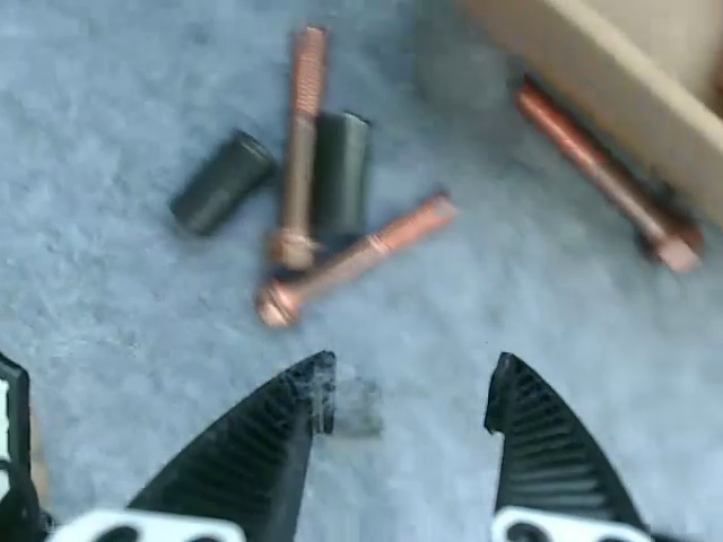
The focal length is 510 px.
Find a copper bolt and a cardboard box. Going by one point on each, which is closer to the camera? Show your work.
Copper bolt: at (279, 299), depth ≈ 17.2 cm
Cardboard box: at (636, 62), depth ≈ 11.6 cm
Compare the depths: 11.6 < 17.2
Closer: cardboard box
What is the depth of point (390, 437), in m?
0.196
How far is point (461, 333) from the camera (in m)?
0.185
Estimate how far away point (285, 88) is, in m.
0.167
